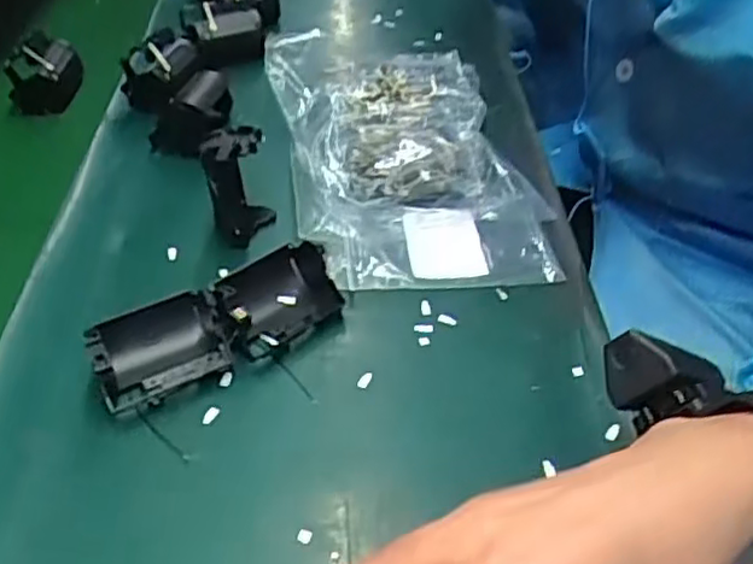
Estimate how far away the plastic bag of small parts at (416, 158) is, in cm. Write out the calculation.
Opposite edges: (295, 211), (552, 212)
Physical size: about 20.1 cm
Size in the image = sqrt((552 - 295)^2 + (212 - 211)^2) = 257 px
Focal length: about 780 px
Distance = focal length * physical size / size in the image = 780 * 20.1 / 257 = 61.0 cm
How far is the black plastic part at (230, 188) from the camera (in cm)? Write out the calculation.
Opposite edges: (224, 127), (245, 248)
Physical size: about 8.3 cm
Size in the image = sqrt((245 - 224)^2 + (248 - 127)^2) = 123 px
Distance = focal length * physical size / size in the image = 780 * 8.3 / 123 = 52.6 cm
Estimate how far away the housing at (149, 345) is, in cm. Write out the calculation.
Opposite edges: (95, 376), (223, 328)
Physical size: about 7.6 cm
Size in the image = sqrt((223 - 95)^2 + (376 - 328)^2) = 137 px
Distance = focal length * physical size / size in the image = 780 * 7.6 / 137 = 43.3 cm
